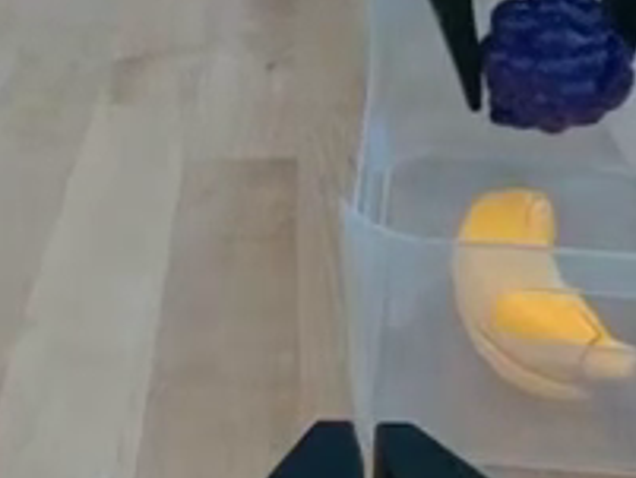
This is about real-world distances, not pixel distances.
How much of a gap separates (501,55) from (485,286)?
12.0cm

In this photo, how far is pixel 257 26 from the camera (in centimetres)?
55.4

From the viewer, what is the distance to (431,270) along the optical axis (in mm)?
264

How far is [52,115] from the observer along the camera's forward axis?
1.536ft

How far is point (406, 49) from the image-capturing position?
0.421 metres

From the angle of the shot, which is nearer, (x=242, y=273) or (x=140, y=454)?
(x=140, y=454)

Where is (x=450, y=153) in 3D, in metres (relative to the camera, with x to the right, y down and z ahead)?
(0.056, -0.036, 0.444)

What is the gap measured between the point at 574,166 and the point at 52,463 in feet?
0.832

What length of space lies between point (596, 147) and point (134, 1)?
0.915ft

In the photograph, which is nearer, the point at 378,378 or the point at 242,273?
the point at 378,378

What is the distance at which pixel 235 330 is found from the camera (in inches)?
13.51

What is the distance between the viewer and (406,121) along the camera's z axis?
0.440 m

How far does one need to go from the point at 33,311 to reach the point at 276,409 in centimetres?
9.8

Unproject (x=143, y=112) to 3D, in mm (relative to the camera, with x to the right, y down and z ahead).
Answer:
(-80, -58, 472)

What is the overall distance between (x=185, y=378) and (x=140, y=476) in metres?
0.043

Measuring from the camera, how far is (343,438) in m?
0.101

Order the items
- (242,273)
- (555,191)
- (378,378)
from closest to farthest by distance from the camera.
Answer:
(378,378), (242,273), (555,191)

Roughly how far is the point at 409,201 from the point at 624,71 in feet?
0.342

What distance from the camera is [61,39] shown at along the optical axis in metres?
0.539

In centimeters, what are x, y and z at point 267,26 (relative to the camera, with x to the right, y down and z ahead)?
(-2.8, -11.2, 55.4)

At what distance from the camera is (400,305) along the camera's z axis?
27.6 cm

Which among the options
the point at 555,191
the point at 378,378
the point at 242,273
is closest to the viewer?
the point at 378,378

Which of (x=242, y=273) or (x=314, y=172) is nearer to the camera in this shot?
(x=242, y=273)
